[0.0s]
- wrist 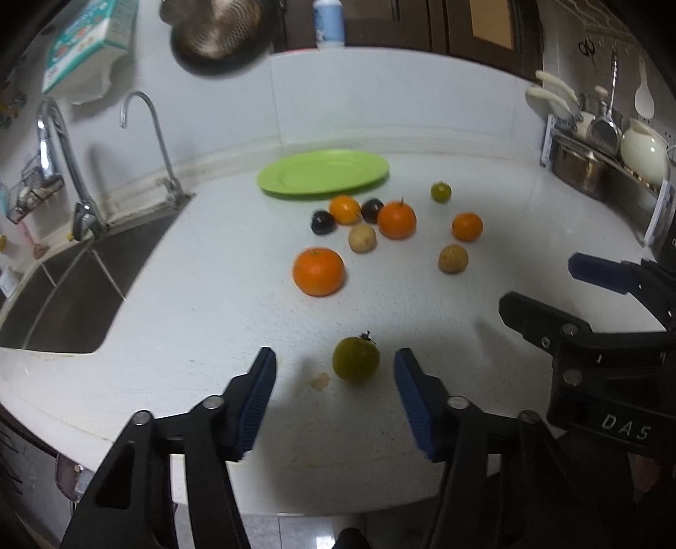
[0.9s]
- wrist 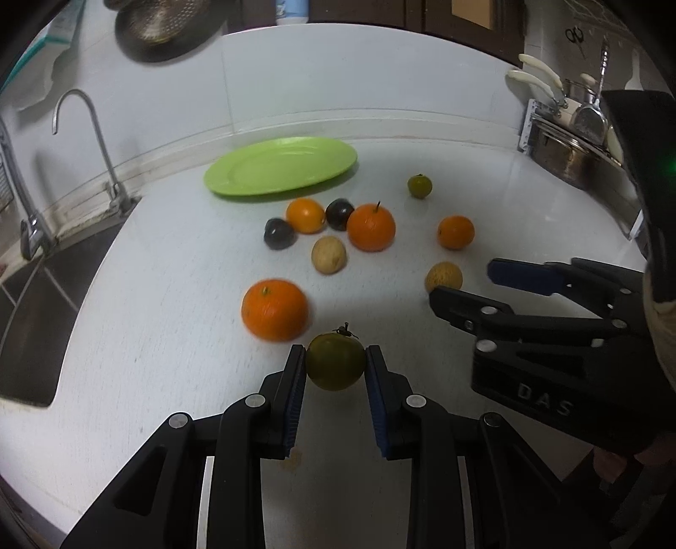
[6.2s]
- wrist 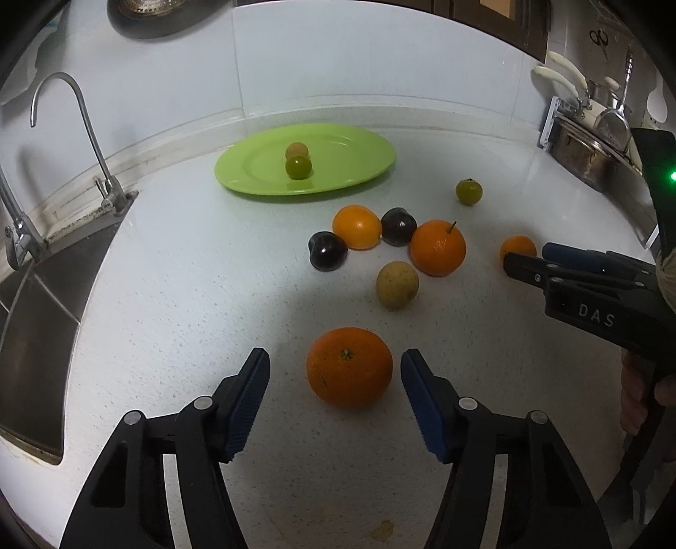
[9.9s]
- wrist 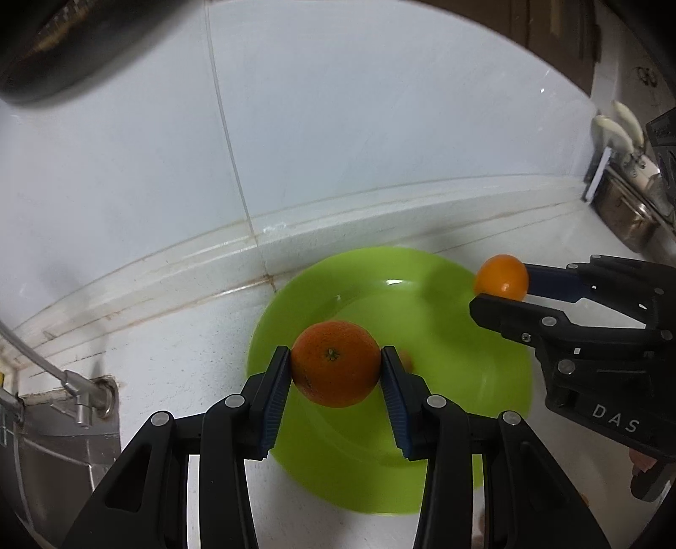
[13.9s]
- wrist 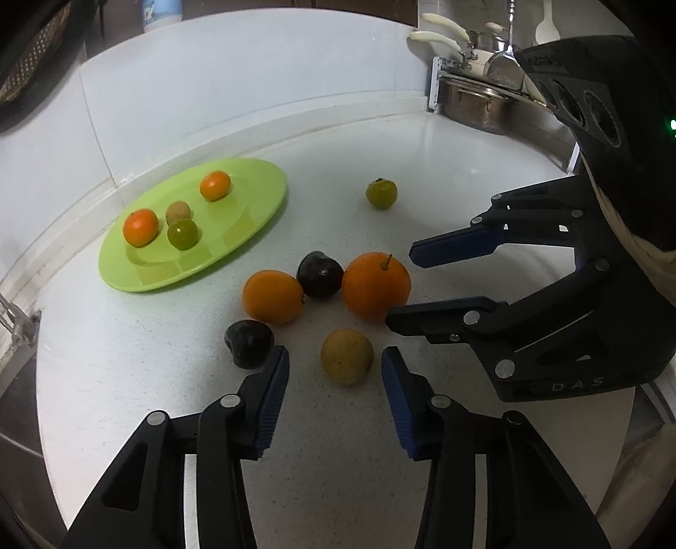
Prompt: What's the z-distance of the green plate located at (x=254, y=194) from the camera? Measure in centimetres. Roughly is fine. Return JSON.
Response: {"estimate_cm": 24}

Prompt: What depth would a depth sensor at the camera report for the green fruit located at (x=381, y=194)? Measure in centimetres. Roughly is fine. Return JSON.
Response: {"estimate_cm": 22}

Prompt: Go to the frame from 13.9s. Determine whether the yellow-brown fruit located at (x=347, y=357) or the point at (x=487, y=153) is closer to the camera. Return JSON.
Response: {"estimate": "yellow-brown fruit located at (x=347, y=357)"}

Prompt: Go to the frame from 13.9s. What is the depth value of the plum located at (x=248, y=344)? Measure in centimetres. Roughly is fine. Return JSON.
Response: {"estimate_cm": 13}

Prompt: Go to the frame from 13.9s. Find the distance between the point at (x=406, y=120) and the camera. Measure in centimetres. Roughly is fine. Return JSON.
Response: {"estimate_cm": 47}

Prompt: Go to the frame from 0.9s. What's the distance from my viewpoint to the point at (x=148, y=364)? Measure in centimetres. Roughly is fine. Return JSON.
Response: {"estimate_cm": 15}

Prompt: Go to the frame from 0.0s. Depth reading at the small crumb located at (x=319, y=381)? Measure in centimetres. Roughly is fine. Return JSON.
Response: {"estimate_cm": 16}

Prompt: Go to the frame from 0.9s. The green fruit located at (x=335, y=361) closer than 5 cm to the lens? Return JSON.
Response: {"estimate": false}

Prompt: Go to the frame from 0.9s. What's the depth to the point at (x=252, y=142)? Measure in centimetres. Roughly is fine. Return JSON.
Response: {"estimate_cm": 41}

